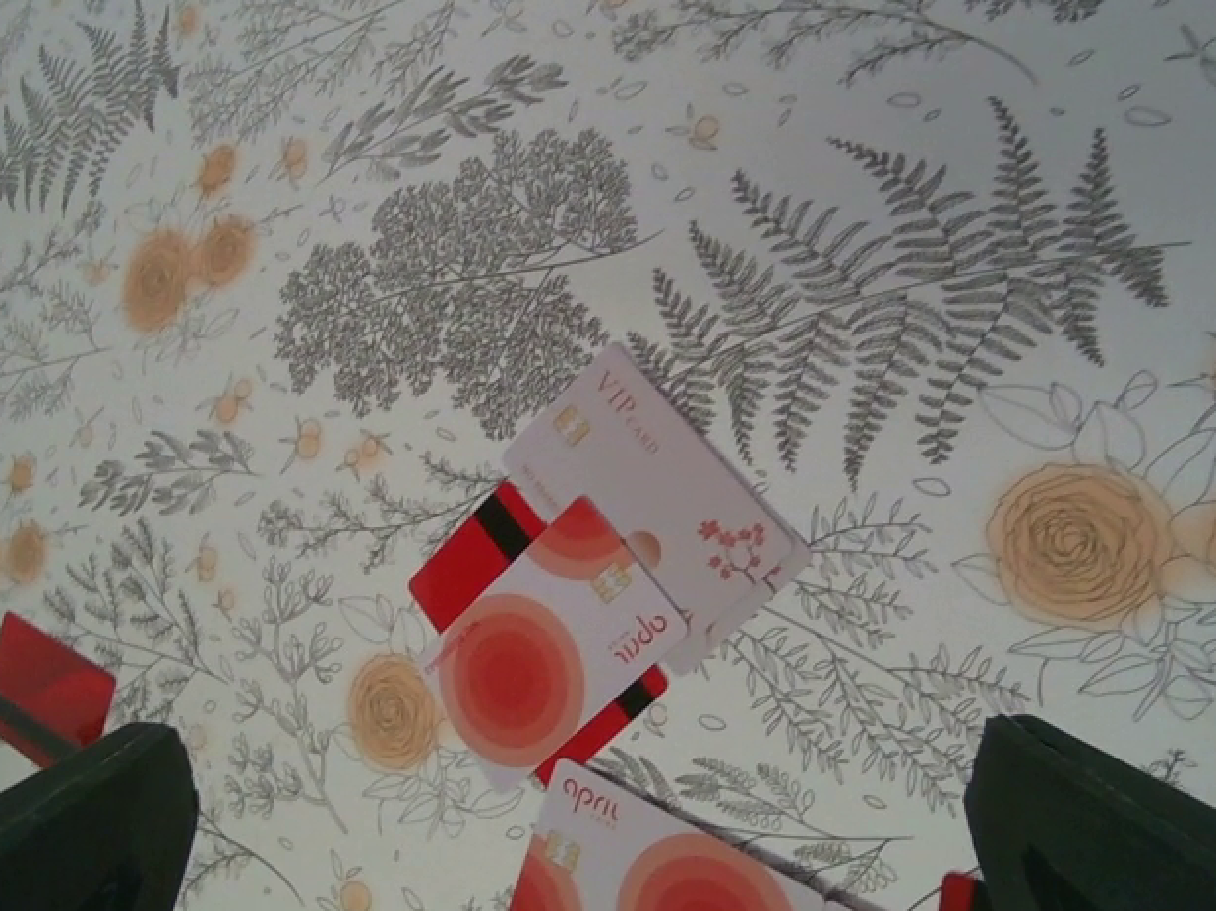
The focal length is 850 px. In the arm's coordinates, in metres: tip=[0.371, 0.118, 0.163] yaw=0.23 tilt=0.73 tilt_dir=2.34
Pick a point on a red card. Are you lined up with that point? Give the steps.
Red card: at (44, 703)
Where the gripper would land, going straight down: (829, 669)
Gap right in the image ≈ -0.338 m
Gap up in the image ≈ -0.026 m
Image right, in the arm's axes = (cos(yaw), sin(yaw)) = (cos(0.23), sin(0.23)) = (0.974, 0.228)
Image up, in the arm's axes = (-sin(yaw), cos(yaw)) = (-0.228, 0.974)
Move = gap right × image right + gap up × image up = -0.338 × (0.974, 0.228) + (-0.026) × (-0.228, 0.974) = (-0.323, -0.102) m
Goal = tip + move = (0.371, 0.118) + (-0.323, -0.102) = (0.048, 0.016) m
Distance to move = √((-0.323)² + (-0.102)²) = 0.339 m
Lined up (within 0.02 m)? 0.339 ≥ 0.02, so no
